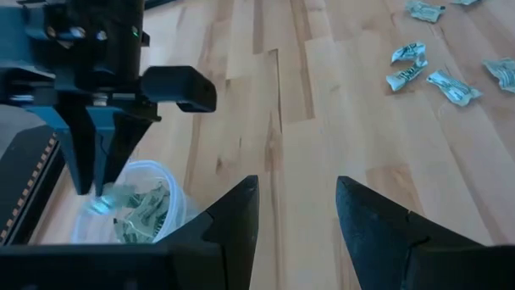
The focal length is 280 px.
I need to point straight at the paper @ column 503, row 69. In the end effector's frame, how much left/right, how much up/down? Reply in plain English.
In the tool frame, pointing the fingers straight at the paper @ column 503, row 69 calls for a shift of 24.2 centimeters to the right and 2.6 centimeters up.
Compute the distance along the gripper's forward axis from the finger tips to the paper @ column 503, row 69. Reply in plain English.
Ignoring sideways offset, the paper @ column 503, row 69 is ahead of the fingertips along the approach axis by 21.1 centimeters.
